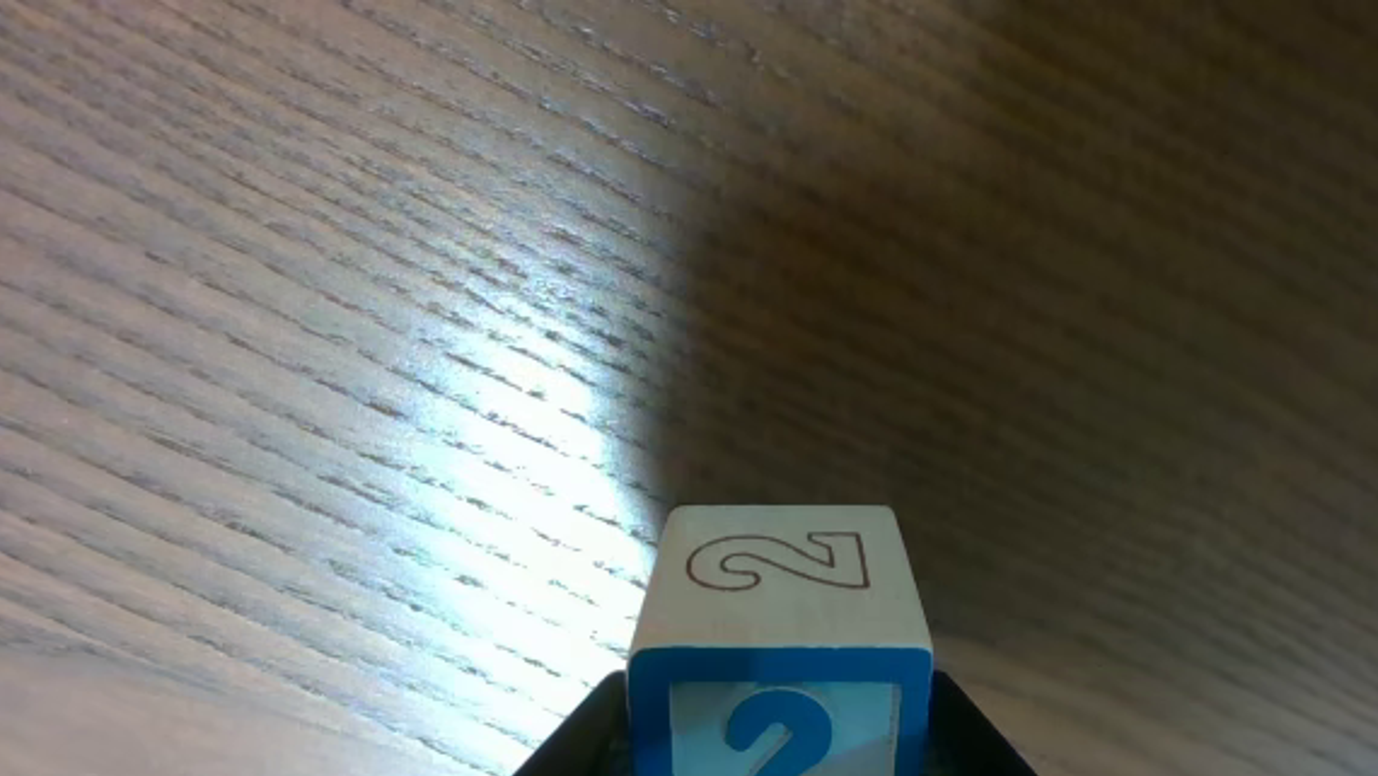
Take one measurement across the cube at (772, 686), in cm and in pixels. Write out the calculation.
True size ≈ 2.9 cm
Edges: (629, 686), (929, 686)
Apparent size = 929 - 629 = 300 px
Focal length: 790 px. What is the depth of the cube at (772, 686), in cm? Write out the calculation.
Depth = focal length * true size / apparent size = 790 * 2.9 / 300 = 7.6 cm
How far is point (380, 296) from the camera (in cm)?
9.5
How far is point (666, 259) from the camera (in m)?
0.093
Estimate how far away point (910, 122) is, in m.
0.087
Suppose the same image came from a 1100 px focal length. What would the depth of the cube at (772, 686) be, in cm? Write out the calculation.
Depth = focal length * true size / apparent size = 1100 * 2.9 / 300 = 10.6 cm
